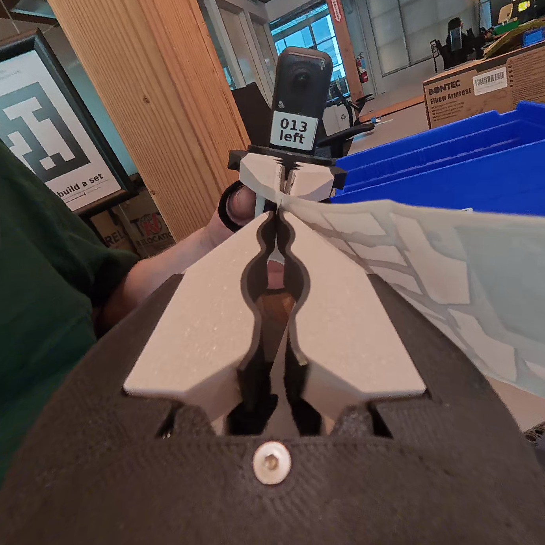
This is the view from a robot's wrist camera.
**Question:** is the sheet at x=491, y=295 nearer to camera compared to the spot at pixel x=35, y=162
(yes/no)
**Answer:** Yes.

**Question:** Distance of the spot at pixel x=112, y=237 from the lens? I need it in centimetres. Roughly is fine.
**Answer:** 277 centimetres.

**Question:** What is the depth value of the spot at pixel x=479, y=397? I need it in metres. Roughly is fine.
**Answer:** 0.07 metres.

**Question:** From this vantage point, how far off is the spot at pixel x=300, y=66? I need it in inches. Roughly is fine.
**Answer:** 9 inches.

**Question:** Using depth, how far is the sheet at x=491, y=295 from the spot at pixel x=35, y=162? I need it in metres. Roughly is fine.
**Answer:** 0.73 metres.

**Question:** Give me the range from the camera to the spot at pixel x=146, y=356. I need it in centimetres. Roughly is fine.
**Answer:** 7 centimetres.

